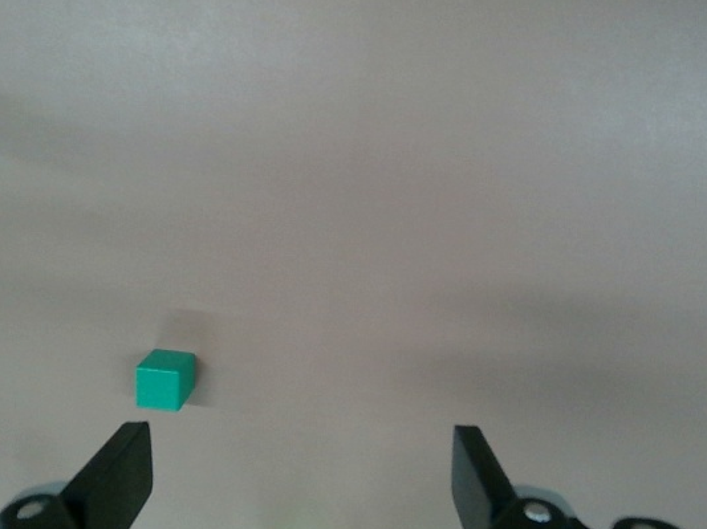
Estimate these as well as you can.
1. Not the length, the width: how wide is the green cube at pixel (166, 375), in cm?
Somewhere near 6.5 cm.
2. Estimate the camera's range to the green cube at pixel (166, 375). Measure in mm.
Looks like 552 mm.
